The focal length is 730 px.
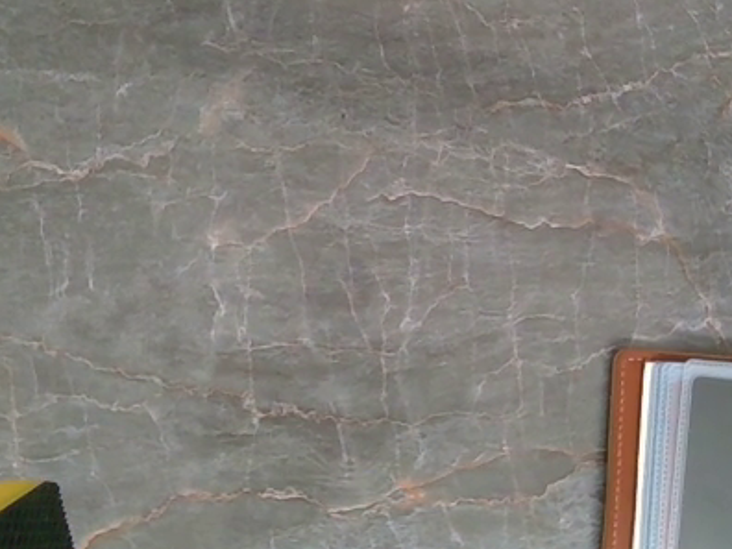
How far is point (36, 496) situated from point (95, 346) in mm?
157

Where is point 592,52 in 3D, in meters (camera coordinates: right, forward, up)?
(0.081, 0.253, 0.080)

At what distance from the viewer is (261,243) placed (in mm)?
245

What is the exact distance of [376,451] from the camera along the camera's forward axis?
0.802 feet

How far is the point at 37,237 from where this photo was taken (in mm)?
241

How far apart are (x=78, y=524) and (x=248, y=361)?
0.07 metres

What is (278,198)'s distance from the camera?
0.24 m

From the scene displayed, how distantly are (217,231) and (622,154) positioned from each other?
0.14 m

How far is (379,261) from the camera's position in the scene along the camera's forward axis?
0.809ft

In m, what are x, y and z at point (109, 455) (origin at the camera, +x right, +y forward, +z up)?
(-0.082, 0.240, -0.058)

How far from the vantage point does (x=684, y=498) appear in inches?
9.36

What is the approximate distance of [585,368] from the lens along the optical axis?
249 mm

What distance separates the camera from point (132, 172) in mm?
243

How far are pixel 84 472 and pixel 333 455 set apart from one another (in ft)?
0.26

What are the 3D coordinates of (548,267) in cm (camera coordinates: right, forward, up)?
(6.4, 25.0, 0.3)

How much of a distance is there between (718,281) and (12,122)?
0.25 meters

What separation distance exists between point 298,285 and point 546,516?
0.378 ft

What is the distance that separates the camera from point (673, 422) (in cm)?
23.9
